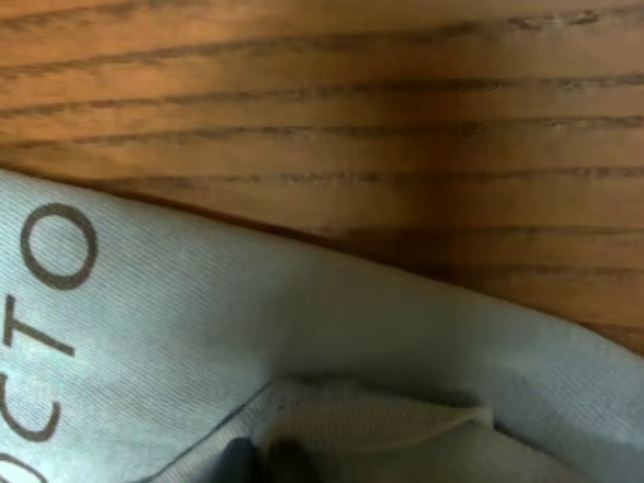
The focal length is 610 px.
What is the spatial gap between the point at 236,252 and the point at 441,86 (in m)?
0.041

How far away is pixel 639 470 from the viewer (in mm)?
97

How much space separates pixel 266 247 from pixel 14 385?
0.053 meters

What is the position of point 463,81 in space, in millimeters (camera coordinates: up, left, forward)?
(24, -21, 95)

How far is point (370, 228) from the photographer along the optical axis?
10.3 centimetres

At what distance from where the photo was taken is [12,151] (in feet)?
0.355

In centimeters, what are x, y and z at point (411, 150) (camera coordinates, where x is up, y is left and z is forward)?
(1.5, -1.4, 9.9)

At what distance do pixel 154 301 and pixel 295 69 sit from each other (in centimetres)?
4.4

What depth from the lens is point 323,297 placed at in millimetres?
96

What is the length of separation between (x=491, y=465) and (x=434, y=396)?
13 millimetres

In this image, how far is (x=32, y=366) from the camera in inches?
4.02

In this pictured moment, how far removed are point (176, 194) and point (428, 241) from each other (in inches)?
1.74

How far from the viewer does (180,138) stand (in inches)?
4.06

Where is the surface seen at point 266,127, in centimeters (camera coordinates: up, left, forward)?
(1.9, 1.0, 10.1)

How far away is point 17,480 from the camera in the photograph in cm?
11.1

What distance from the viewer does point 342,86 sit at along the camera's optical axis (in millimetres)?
98

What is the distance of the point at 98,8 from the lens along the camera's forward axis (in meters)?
0.100

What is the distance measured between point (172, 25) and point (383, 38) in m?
0.035
